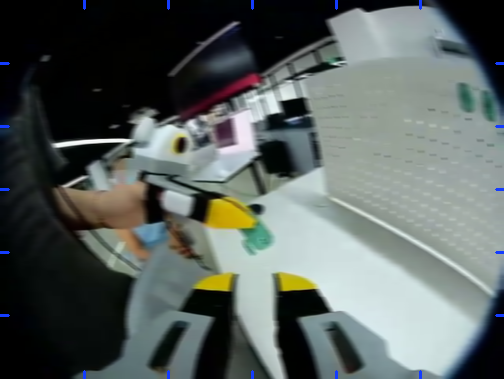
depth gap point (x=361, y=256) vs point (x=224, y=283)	20.1 centimeters.
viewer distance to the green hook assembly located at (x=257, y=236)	17.2 centimeters.
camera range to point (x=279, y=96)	470.6 centimeters.
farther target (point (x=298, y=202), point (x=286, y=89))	Point (x=286, y=89).
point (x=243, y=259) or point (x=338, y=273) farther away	Point (x=243, y=259).
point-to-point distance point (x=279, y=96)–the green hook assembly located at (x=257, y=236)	563.4 centimeters.
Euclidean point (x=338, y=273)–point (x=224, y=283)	28.5 centimeters.
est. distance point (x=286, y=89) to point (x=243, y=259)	524.4 centimeters.
